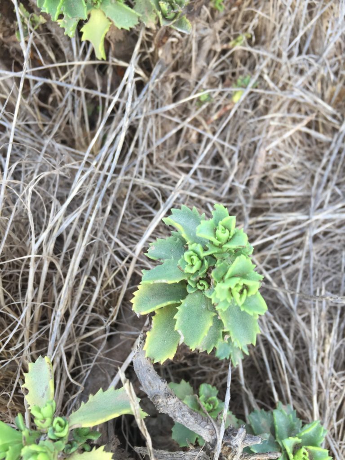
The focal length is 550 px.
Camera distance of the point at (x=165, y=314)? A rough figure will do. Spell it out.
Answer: Three hundred three millimetres
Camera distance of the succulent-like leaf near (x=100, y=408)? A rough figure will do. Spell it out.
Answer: Two hundred eighty-two millimetres
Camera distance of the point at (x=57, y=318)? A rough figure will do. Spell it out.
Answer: Three hundred thirty-nine millimetres
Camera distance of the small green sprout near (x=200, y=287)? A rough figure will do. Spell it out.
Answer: Two hundred ninety millimetres
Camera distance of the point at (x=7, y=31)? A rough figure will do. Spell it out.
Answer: Three hundred seventy-three millimetres
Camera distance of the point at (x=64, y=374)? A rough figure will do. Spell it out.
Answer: Three hundred forty millimetres
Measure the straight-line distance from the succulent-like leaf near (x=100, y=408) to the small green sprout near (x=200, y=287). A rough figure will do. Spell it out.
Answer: Eighty millimetres
